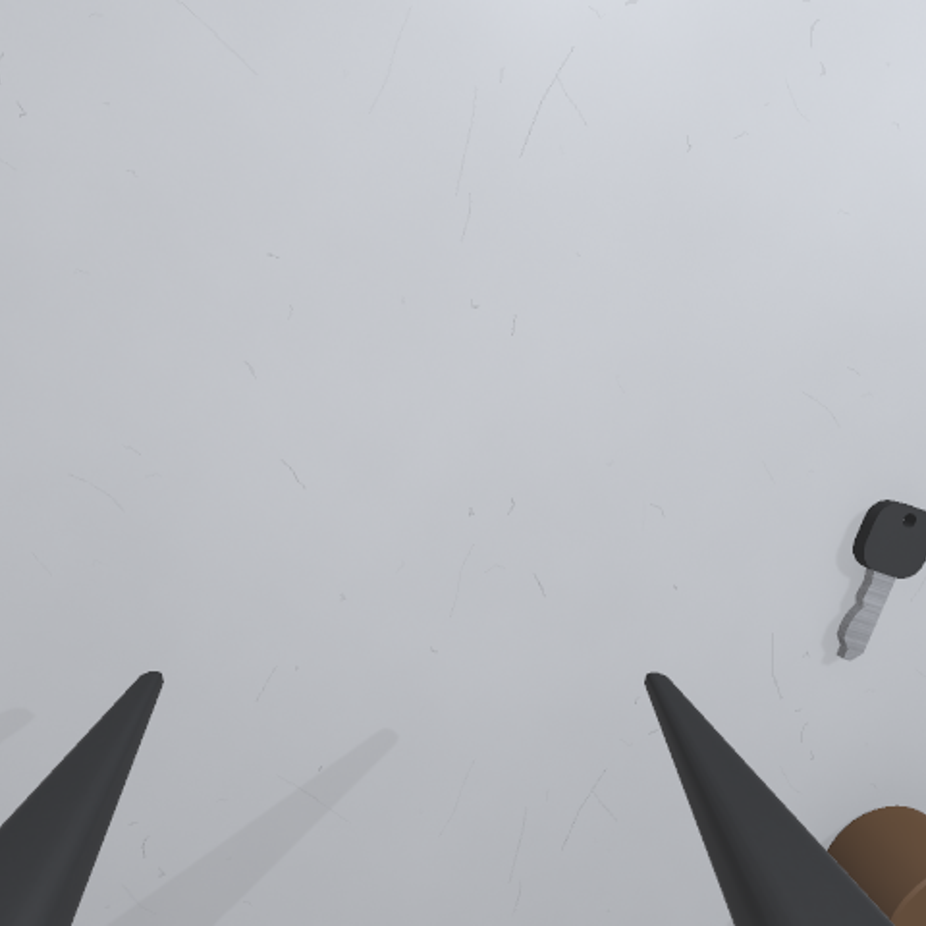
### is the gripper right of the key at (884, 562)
Nope

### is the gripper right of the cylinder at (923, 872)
Nope

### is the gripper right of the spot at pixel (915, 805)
Nope

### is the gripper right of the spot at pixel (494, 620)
Nope

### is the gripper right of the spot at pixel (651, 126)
Nope

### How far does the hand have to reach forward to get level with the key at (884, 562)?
1.6 inches

